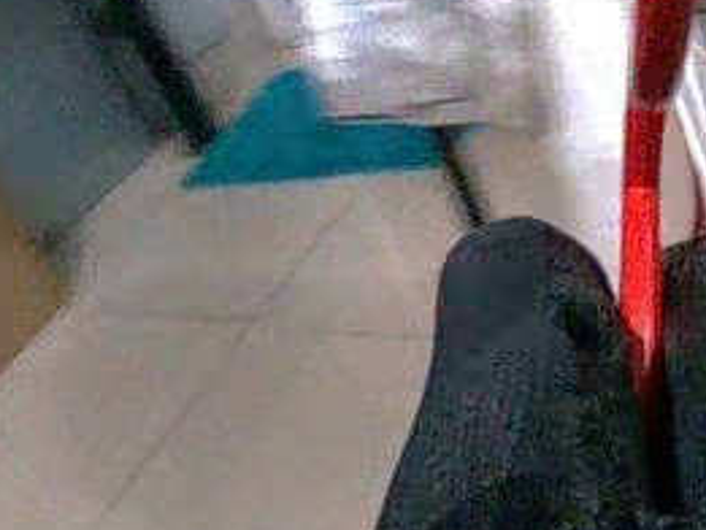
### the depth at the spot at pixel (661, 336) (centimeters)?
Around 8.1 centimeters.

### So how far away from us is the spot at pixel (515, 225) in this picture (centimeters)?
Estimated at 9.1 centimeters.

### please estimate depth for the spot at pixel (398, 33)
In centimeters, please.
Its depth is about 65.3 centimeters.

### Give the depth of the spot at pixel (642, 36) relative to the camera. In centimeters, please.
7.1 centimeters or so.

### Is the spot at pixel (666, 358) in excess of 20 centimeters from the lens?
no

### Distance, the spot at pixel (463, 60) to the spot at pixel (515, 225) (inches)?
About 23.4 inches, straight-line.

